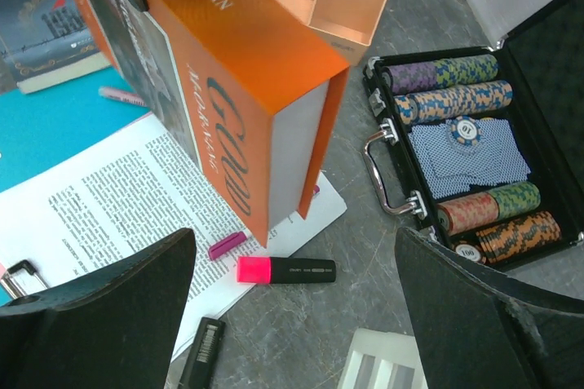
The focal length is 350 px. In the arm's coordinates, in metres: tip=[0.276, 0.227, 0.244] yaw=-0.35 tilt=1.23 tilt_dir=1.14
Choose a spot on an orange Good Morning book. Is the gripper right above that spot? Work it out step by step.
Orange Good Morning book: at (234, 72)
Where the gripper would land: (243, 281)
Offset right in the image: about -0.031 m
Offset up in the image: about 0.055 m
Image right, in the arm's axes = (cos(yaw), sin(yaw)) = (cos(-0.35), sin(-0.35)) = (0.939, -0.343)
Image up, in the arm's axes = (-sin(yaw), cos(yaw)) = (0.343, 0.939)
Move = offset right * image right + offset up * image up = -0.031 * (0.939, -0.343) + 0.055 * (0.343, 0.939) = (-0.010, 0.062) m
Goal = tip + move = (0.276, 0.227) + (-0.010, 0.062) = (0.266, 0.289) m
Distance to move = sqrt((-0.010)^2 + 0.062^2) = 0.063 m
Lined up (within 0.02 m)? 0.063 >= 0.02, so no
